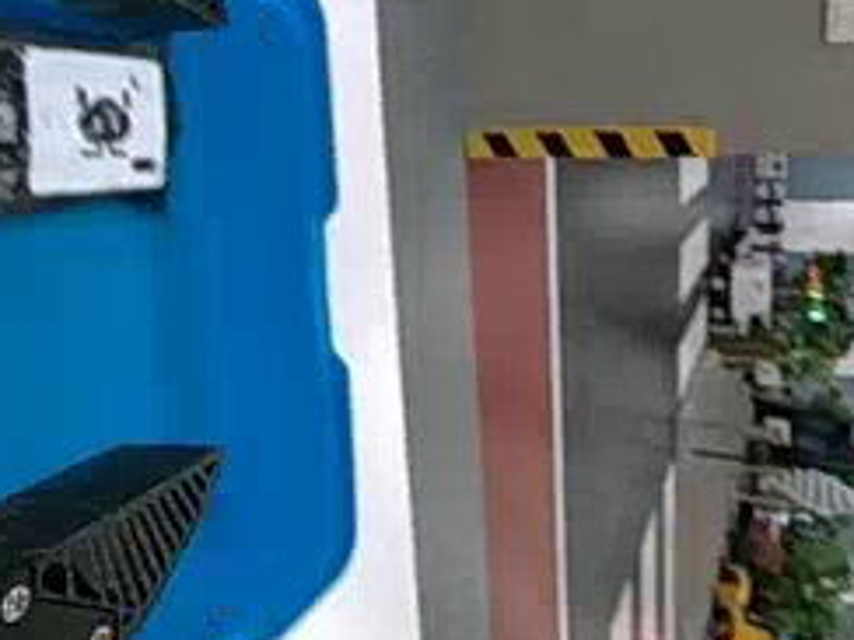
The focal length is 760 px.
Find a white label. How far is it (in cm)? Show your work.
Location: (96, 92)
Endpoints: (96, 54), (96, 190)
Span in pixels = 190 - 54 = 136 px
Physical span: about 5.6 cm
Depth = focal length * physical span / span in pixels = 760 * 5.6 / 136 = 31.3 cm
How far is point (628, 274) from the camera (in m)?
4.962
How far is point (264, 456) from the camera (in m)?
0.421
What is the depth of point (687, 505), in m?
7.593
